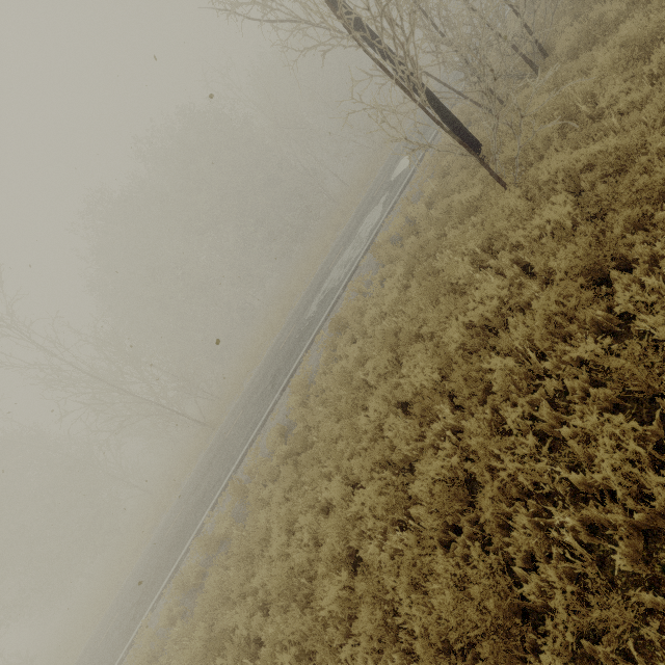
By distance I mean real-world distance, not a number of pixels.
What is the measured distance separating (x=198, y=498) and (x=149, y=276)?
20011mm

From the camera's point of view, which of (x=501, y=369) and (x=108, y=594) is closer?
(x=501, y=369)

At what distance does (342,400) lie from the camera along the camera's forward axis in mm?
7824

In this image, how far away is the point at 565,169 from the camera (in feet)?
18.6

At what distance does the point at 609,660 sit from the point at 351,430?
477 cm

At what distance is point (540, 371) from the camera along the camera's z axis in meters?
4.45

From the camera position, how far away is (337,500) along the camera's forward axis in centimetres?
604

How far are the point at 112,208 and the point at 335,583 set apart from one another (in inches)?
1368

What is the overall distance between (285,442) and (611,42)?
40.5ft

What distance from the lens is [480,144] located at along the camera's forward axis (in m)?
8.69

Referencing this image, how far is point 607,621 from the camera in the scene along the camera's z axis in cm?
273

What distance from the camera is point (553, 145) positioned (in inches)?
257

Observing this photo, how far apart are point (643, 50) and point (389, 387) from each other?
7.64 metres

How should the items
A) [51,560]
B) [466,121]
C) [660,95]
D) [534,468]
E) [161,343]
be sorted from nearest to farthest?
1. [534,468]
2. [660,95]
3. [466,121]
4. [51,560]
5. [161,343]

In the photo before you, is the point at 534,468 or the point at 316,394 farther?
the point at 316,394

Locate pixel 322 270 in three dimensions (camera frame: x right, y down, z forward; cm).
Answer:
(-57, -356, 1912)

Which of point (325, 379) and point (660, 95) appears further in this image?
point (325, 379)

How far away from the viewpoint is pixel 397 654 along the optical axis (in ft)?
12.4

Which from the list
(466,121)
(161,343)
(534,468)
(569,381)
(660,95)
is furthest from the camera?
(161,343)

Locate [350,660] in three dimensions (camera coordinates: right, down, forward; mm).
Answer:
(232, 4175, 4234)

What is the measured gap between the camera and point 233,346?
34812 millimetres
